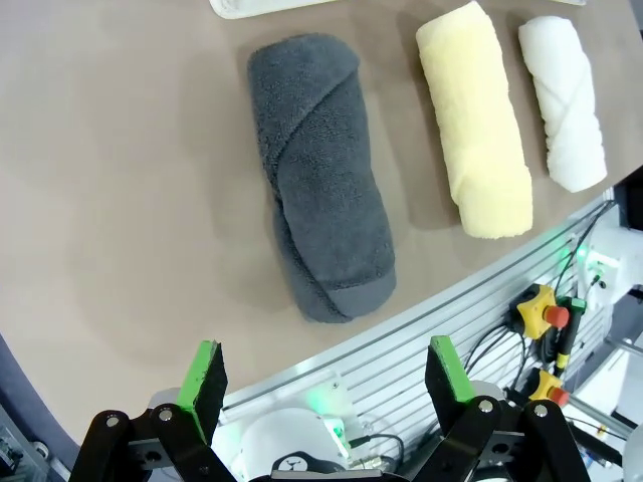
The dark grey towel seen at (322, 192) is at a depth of 24.1 centimeters.
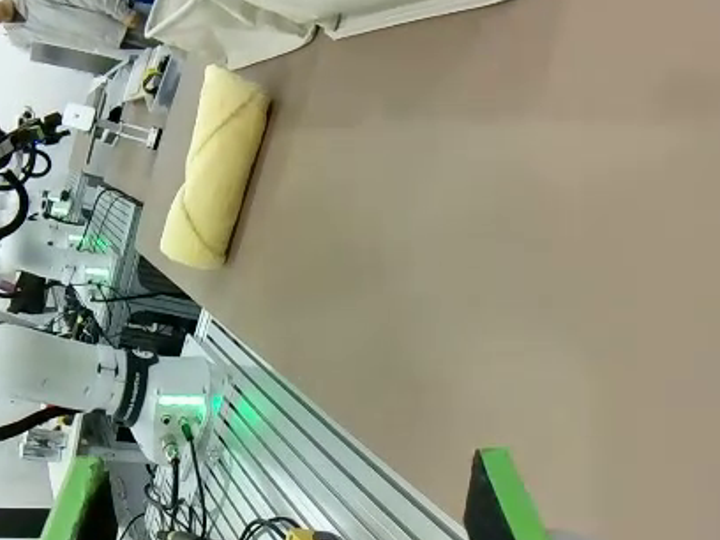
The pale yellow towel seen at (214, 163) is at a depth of 67.7 centimeters.
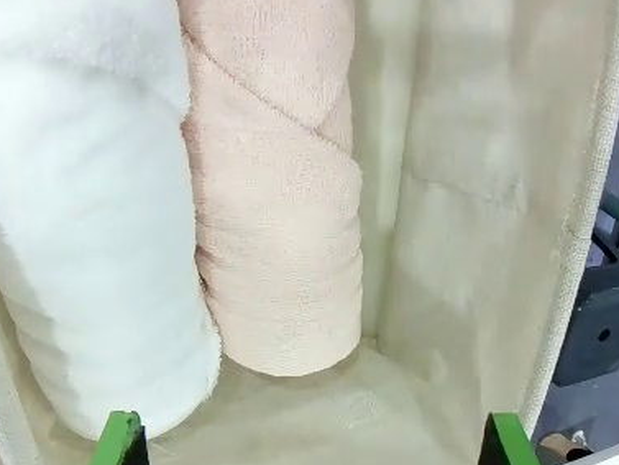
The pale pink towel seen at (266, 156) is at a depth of 21.4 centimeters.
